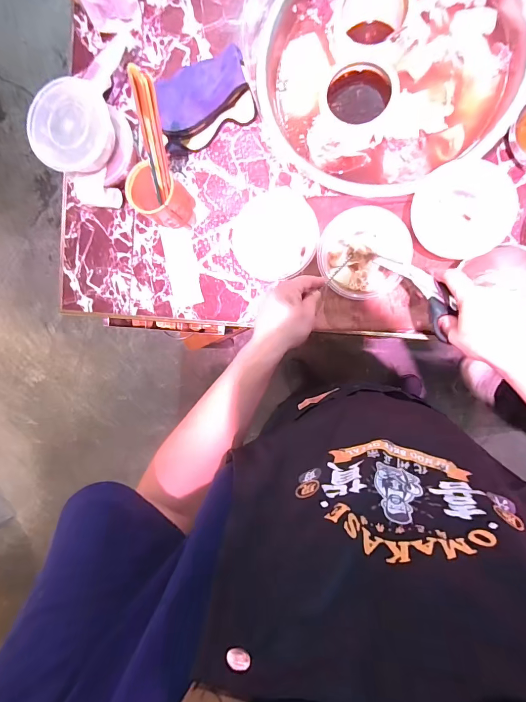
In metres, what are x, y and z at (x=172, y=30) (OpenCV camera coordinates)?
(-0.169, -0.597, 0.656)

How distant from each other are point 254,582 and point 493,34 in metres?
0.867

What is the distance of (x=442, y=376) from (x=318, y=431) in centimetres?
113.6

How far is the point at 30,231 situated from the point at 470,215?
1788mm

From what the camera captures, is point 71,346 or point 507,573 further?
point 71,346

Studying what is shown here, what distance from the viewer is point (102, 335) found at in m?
1.603

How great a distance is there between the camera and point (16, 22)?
59.67 inches

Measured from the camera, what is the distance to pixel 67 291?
71.3 centimetres

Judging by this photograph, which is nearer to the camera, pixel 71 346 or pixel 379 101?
pixel 379 101

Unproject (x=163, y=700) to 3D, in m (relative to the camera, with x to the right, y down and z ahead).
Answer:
(-0.047, 0.167, 0.168)

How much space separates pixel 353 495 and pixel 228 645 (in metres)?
0.129

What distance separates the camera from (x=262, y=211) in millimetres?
637

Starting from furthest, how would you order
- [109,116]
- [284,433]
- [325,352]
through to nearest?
[325,352], [109,116], [284,433]

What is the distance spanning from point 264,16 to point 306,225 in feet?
1.191

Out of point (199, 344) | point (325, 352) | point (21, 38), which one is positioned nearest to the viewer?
point (199, 344)

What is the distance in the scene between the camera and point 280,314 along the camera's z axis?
1.433ft

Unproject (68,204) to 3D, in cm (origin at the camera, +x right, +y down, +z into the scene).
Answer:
(-39.7, -29.9, 71.7)

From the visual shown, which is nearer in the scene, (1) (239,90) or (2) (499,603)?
(2) (499,603)

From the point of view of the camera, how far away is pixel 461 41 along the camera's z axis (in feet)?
1.968

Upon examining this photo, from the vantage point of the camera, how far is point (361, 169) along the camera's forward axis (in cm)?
63.3

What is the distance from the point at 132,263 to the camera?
0.687 meters

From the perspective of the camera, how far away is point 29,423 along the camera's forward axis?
5.427ft

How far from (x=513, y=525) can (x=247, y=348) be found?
0.980 ft
